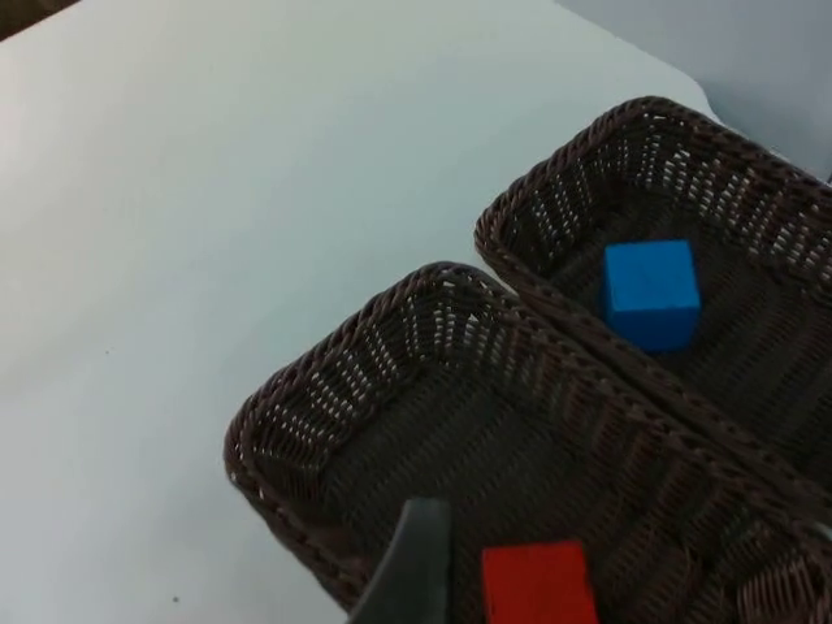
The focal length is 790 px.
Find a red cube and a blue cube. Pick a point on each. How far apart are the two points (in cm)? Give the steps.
Red cube: pixel (536, 586), depth ≈ 38.5 cm
Blue cube: pixel (649, 293), depth ≈ 47.1 cm
Gap in the image plane ≈ 16.7 cm
Depth gap = 47.1 − 38.5 = 8.6 cm
Total distance = √(gap in the image plane² + depth gap²) = √(16.7² + 8.6²) = 18.8 cm
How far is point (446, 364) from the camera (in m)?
0.51
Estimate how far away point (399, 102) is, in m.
0.67
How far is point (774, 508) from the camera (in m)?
0.40
